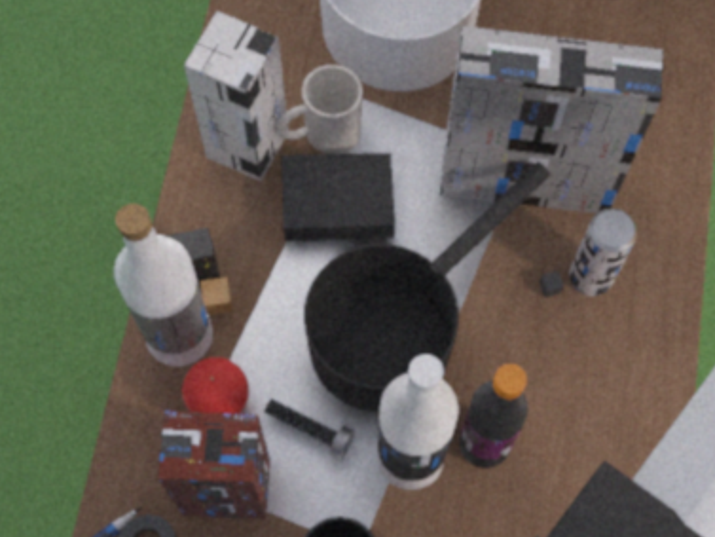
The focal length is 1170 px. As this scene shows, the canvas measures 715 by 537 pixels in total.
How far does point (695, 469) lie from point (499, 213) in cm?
75.5

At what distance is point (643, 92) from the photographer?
1.19 meters

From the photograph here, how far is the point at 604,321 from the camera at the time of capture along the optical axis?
4.493 feet

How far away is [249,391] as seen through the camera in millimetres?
1301

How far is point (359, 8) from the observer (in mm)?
1538

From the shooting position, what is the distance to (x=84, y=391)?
2157 mm

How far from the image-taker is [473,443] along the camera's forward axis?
4.042 ft

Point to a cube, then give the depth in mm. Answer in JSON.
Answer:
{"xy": [217, 296], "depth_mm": 1347}

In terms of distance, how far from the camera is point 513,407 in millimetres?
1135

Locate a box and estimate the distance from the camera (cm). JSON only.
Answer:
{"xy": [338, 196], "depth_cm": 139.3}

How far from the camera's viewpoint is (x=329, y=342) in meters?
1.35

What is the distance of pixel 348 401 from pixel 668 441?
2.418ft

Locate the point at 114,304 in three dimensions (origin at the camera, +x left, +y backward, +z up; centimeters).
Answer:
(45.4, -222.7, -6.9)

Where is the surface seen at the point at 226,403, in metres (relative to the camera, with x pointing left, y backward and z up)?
(0.142, -1.268, -0.146)
